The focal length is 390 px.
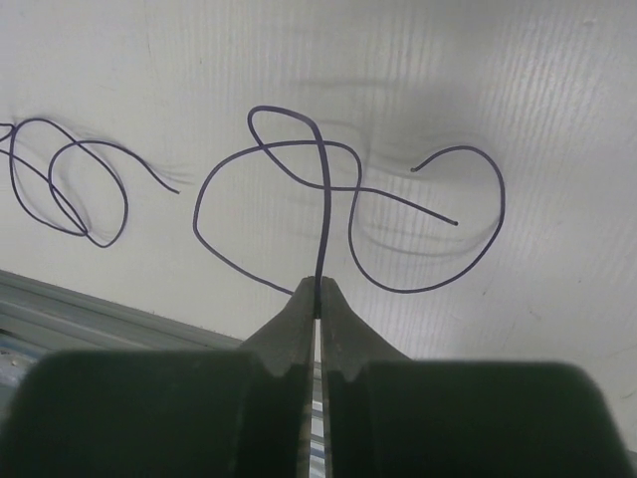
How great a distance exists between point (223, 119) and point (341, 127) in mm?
71

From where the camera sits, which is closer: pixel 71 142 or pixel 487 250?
pixel 487 250

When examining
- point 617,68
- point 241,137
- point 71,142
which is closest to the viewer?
point 617,68

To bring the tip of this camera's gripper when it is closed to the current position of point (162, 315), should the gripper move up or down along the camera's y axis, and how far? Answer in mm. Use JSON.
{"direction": "down", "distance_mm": 40}

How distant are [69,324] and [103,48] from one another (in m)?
0.25

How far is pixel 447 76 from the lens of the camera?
0.18m

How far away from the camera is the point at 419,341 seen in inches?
9.79

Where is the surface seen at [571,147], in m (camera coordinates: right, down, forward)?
(0.116, -0.045, 0.178)

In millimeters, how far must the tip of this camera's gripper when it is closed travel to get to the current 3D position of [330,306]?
38

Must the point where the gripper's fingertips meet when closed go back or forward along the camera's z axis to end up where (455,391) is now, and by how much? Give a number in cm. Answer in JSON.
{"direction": "back", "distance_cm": 11.8}

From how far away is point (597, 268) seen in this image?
0.645ft

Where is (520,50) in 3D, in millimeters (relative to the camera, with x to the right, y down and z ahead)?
(88, -85, 168)

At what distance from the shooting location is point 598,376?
0.728 feet

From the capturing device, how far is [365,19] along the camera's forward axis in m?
0.18

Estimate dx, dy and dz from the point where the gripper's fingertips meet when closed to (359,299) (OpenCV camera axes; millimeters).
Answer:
(27, 17, 99)

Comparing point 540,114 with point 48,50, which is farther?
point 48,50

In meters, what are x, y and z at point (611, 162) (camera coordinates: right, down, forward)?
(0.133, -0.037, 0.175)

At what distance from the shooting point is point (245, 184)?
0.781 feet

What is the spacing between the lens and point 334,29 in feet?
0.61

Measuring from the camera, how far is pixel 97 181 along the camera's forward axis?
27.3 cm

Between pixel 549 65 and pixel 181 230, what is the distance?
231 mm

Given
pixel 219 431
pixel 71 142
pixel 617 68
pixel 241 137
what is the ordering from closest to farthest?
pixel 219 431 → pixel 617 68 → pixel 241 137 → pixel 71 142

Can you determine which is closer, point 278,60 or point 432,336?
point 278,60

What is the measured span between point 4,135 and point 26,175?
0.099ft

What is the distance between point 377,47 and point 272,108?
0.06 metres

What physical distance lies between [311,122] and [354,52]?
0.04 meters

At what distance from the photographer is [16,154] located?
286 mm
